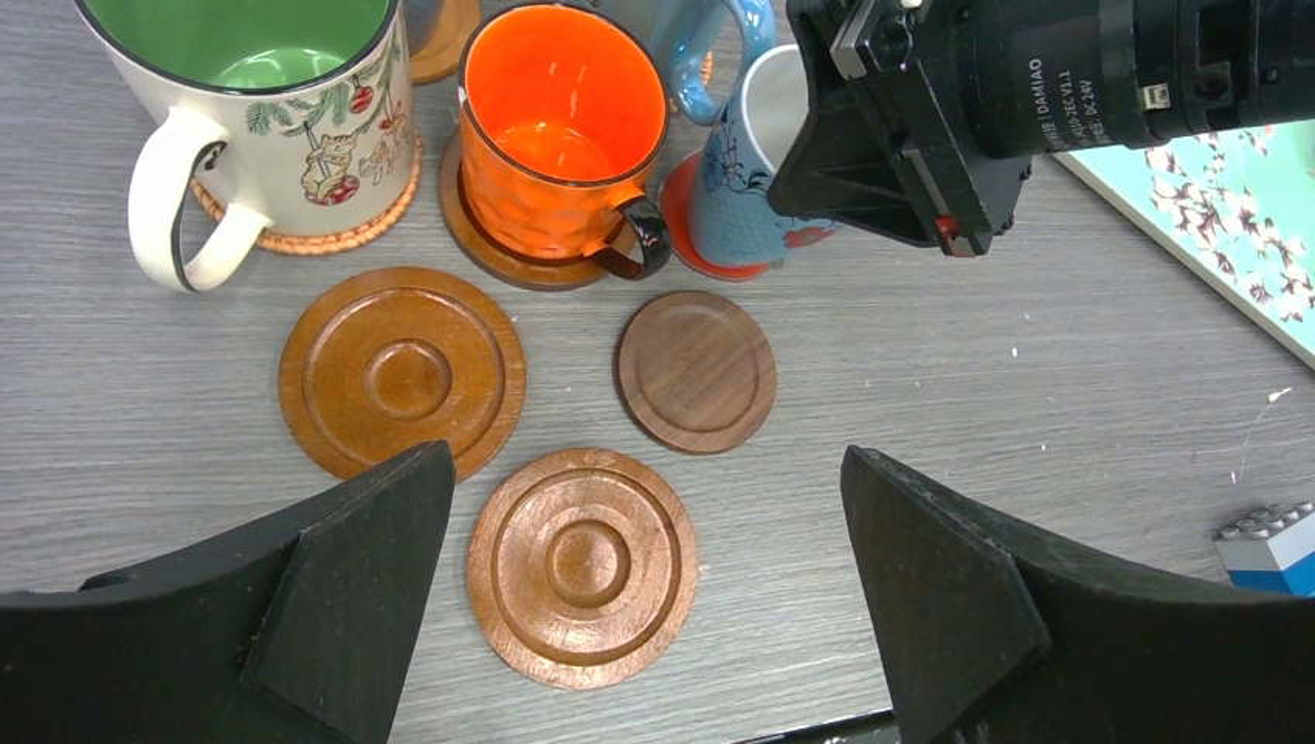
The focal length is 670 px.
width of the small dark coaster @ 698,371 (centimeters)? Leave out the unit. 8.9
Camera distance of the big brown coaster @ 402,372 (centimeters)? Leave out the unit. 31.5
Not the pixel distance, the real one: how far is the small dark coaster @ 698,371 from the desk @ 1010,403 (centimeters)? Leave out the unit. 20.7
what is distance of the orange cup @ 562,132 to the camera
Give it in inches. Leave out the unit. 13.9
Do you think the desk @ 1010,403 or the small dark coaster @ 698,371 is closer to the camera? small dark coaster
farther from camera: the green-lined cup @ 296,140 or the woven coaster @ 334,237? woven coaster
